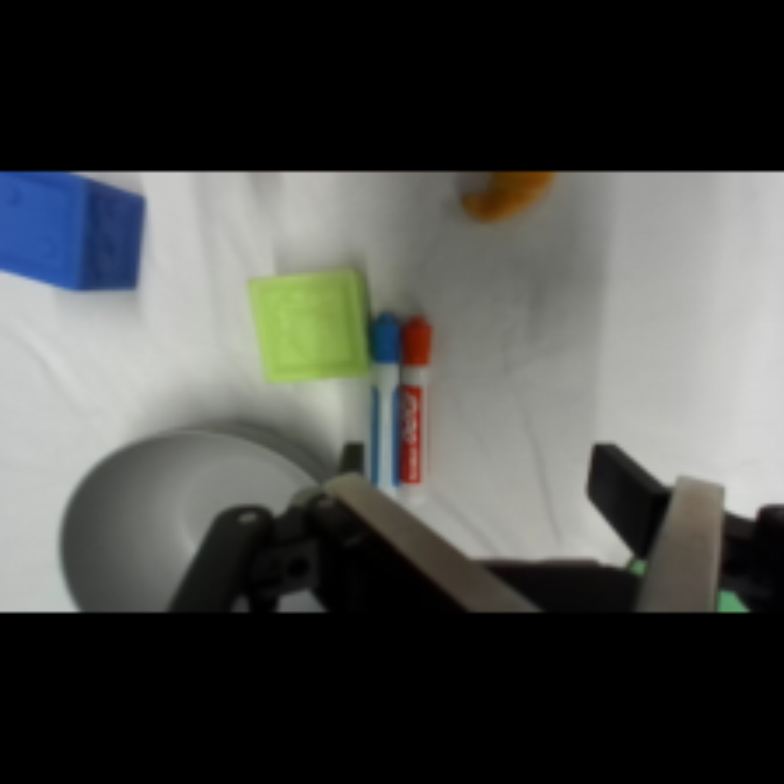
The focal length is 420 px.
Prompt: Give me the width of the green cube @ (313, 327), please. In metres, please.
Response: 0.054 metres

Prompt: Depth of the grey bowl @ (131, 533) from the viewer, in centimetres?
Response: 27.7 centimetres

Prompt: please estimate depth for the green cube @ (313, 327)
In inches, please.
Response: 8.5 inches

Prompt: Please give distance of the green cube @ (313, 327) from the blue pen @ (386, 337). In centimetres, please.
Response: 4.9 centimetres

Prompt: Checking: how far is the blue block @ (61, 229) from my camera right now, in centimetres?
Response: 21.1 centimetres

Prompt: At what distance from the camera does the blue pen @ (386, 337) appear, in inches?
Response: 9.8 inches

